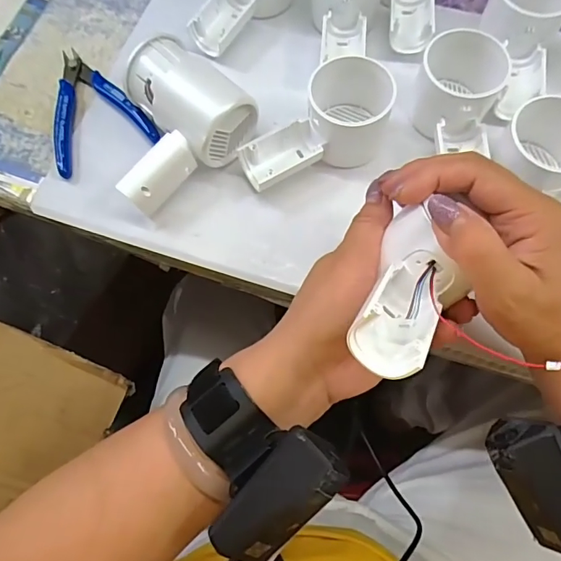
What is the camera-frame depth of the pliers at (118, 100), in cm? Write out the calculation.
Edges: (64, 51), (64, 179)
True size across the view ~ 10.4 cm
Size in pixels = 179 - 51 = 128 px
Focal length ~ 460 px
Distance = focal length * true size / size in pixels = 460 * 10.4 / 128 = 37.4 cm
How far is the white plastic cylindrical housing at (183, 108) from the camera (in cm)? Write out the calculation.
Edges: (133, 51), (245, 143)
True size across the view ~ 10.7 cm
Size in pixels = sqrt((245 - 133)**2 + (143 - 51)**2) = 145 px
Distance = focal length * true size / size in pixels = 460 * 10.7 / 145 = 33.9 cm
